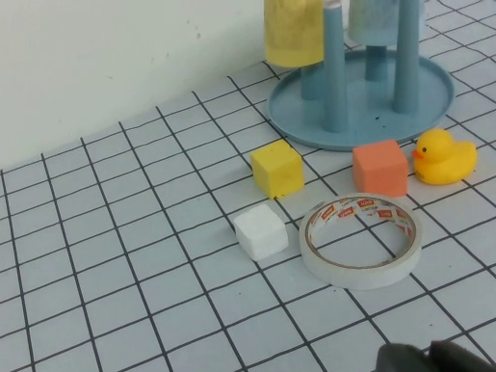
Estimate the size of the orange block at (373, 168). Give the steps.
Actual size: about 4.4 cm
Edges: (353, 168), (407, 168)
Size in pixels = 407 - 353 = 54 px
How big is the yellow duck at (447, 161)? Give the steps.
Actual size: about 4.9 cm
Edges: (417, 148), (470, 172)
Size in pixels = sqrt((470 - 417)^2 + (172 - 148)^2) = 58 px
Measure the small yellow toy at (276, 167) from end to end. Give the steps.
Actual size: about 4.9 cm
Edges: (267, 145), (288, 193)
Size in pixels = sqrt((288 - 267)^2 + (193 - 145)^2) = 52 px
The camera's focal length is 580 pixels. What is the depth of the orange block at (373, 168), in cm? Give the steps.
Depth = focal length * actual size / size in pixels = 580 * 4.4 / 54 = 47.3 cm
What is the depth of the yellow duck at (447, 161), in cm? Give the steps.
Depth = focal length * actual size / size in pixels = 580 * 4.9 / 58 = 49.0 cm
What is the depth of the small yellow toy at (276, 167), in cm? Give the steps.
Depth = focal length * actual size / size in pixels = 580 * 4.9 / 52 = 54.7 cm
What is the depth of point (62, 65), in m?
0.644
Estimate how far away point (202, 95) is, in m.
0.712
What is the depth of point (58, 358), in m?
0.454
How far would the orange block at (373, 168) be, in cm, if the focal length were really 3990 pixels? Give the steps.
Depth = focal length * actual size / size in pixels = 3990 * 4.4 / 54 = 325.1 cm
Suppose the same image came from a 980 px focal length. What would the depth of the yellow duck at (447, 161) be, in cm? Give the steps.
Depth = focal length * actual size / size in pixels = 980 * 4.9 / 58 = 82.8 cm
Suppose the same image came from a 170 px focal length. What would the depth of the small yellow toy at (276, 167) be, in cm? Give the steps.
Depth = focal length * actual size / size in pixels = 170 * 4.9 / 52 = 16.0 cm
